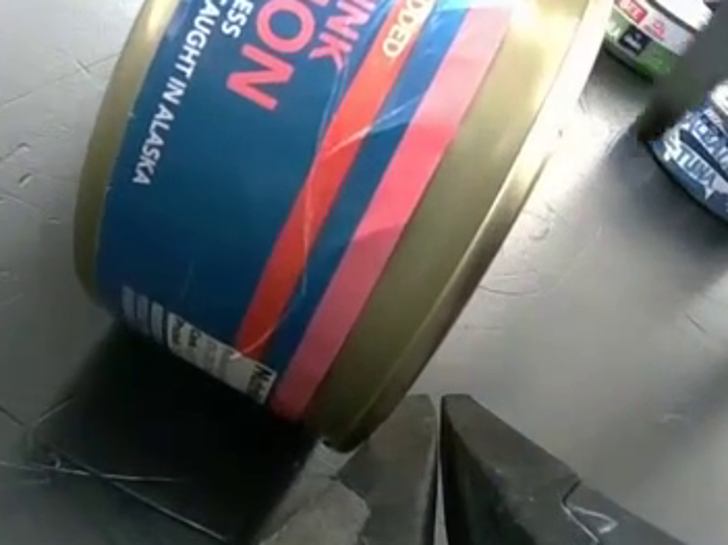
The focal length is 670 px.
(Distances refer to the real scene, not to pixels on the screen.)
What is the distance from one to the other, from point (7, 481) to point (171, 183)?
0.166 feet

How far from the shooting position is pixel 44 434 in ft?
0.33

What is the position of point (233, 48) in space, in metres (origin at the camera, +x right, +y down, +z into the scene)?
(-0.015, -0.026, 0.079)

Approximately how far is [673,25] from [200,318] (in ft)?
1.10

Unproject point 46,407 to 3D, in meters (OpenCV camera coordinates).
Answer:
(-0.049, 0.021, 0.104)

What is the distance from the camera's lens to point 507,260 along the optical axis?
7.39 inches

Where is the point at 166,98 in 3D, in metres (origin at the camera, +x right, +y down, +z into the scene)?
(-0.023, -0.020, 0.080)

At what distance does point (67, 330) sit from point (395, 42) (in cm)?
7.4

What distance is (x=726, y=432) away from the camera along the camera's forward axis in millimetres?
187

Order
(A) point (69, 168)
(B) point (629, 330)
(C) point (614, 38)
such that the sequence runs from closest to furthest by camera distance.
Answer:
(A) point (69, 168), (B) point (629, 330), (C) point (614, 38)

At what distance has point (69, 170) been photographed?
135 millimetres

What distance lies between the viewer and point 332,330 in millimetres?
82

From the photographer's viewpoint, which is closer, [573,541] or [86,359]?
[573,541]

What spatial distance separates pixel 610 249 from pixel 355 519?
0.18 meters

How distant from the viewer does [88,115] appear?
0.483ft

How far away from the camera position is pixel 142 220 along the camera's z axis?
3.32 inches

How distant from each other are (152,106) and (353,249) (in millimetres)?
29

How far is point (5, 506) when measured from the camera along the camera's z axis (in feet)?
0.30

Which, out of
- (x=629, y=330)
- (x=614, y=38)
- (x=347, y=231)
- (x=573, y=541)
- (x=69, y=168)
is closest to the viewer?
(x=573, y=541)

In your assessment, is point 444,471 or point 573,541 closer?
point 573,541

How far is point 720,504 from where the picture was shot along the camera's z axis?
0.544 ft

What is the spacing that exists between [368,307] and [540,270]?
123 mm

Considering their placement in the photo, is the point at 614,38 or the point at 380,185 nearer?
the point at 380,185
